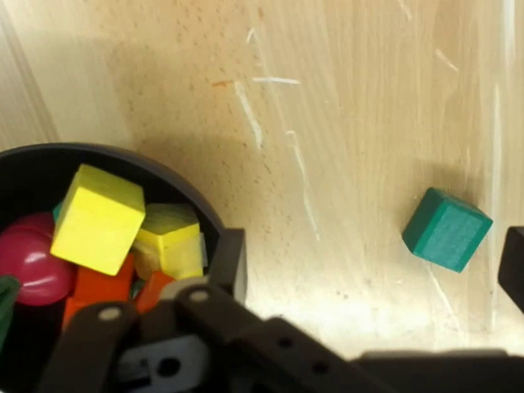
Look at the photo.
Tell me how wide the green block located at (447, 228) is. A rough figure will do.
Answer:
Around 2 inches
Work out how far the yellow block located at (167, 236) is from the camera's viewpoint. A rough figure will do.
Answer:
Around 10 inches
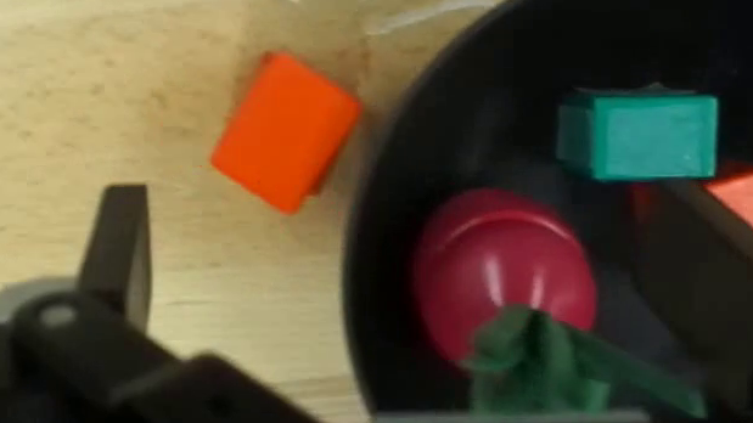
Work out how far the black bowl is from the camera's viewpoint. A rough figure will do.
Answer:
Around 10 inches
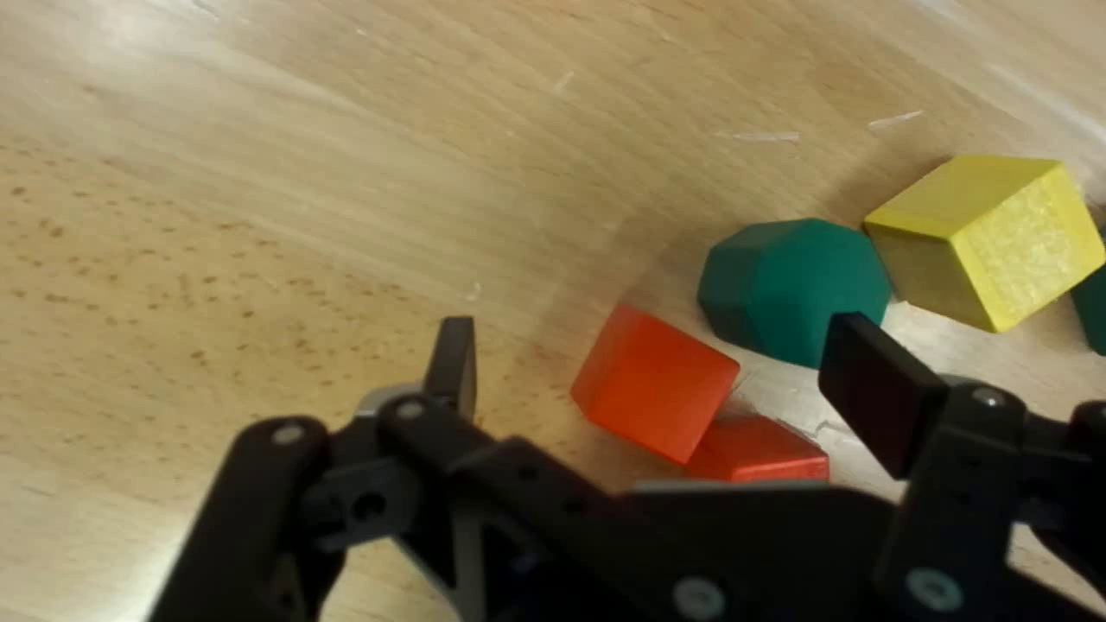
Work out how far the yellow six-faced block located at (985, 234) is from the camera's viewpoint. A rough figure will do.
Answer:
Around 7 inches
